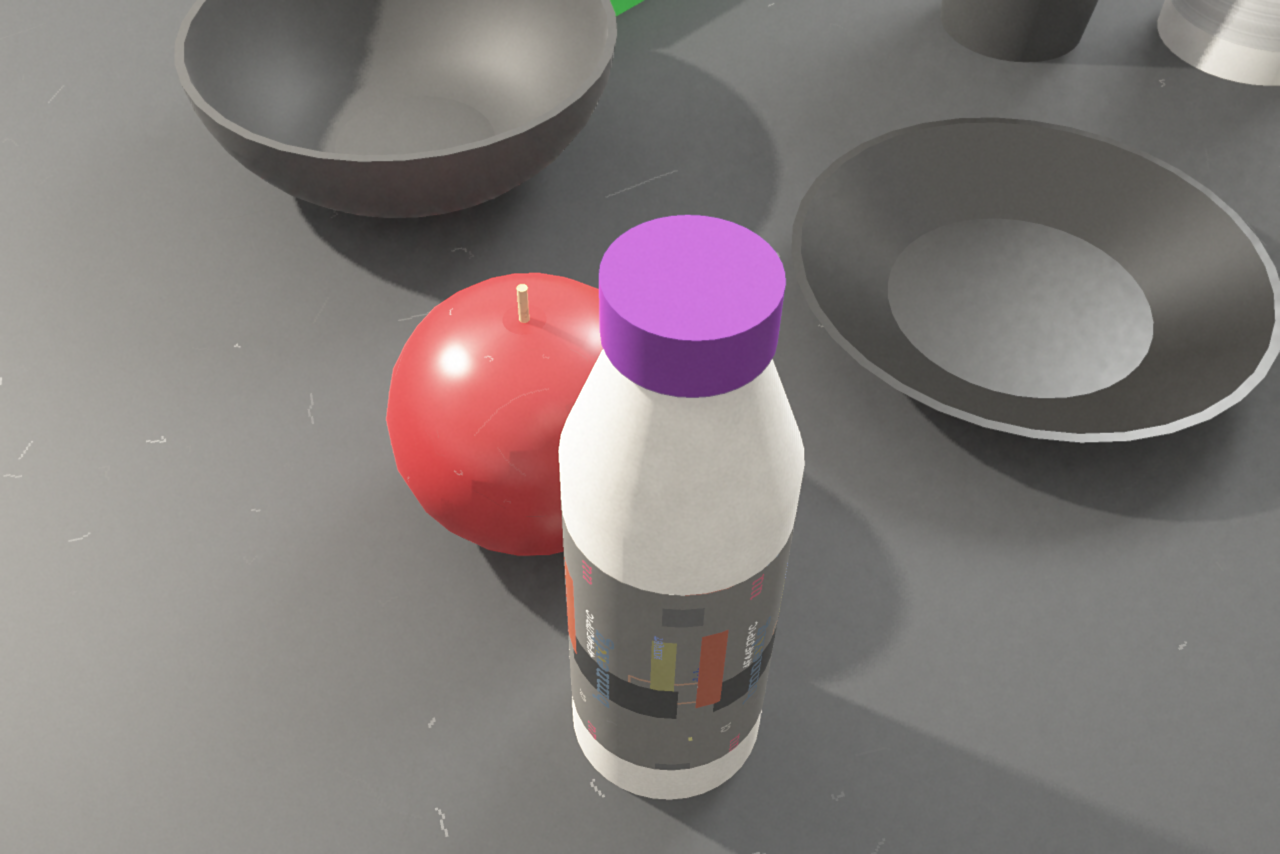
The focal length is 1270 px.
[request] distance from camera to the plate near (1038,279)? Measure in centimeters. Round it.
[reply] 41
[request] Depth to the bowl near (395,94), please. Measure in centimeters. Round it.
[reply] 47
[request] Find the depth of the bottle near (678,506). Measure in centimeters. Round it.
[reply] 22
